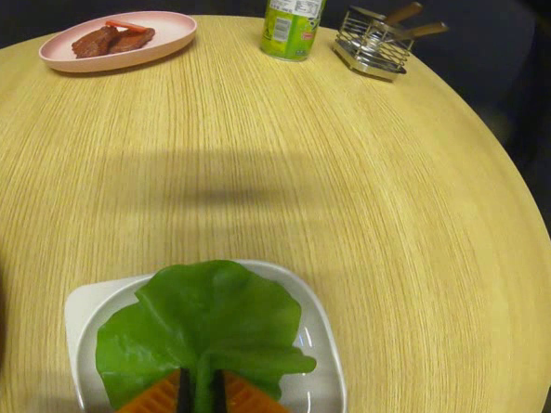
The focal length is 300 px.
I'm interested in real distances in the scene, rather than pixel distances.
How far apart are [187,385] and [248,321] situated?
46 millimetres

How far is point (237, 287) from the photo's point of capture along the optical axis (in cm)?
14.3

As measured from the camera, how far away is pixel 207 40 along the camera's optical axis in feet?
1.13

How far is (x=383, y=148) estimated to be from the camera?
0.27 metres

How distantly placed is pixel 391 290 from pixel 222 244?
116mm

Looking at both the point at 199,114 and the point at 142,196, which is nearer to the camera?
the point at 142,196

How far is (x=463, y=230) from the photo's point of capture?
23.7cm

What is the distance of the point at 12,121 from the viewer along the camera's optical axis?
0.20 metres

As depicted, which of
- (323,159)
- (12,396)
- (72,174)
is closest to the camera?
(12,396)

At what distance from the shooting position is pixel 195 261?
0.548 ft

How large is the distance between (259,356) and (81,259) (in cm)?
12.1

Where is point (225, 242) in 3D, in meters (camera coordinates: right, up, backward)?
(-0.030, -0.025, -0.178)

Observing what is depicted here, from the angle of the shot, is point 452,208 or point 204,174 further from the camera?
point 452,208

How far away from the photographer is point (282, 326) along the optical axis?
0.14m

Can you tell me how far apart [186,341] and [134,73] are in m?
0.30

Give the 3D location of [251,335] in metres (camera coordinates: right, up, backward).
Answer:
(-0.009, -0.070, -0.132)

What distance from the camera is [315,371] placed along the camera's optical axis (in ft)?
0.46

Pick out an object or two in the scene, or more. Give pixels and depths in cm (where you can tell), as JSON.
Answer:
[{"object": "leafy greens", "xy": [199, 321], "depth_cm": 13.0}, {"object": "wooden table", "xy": [252, 186], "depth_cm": 20.7}, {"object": "small wire rack", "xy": [371, 44]}]
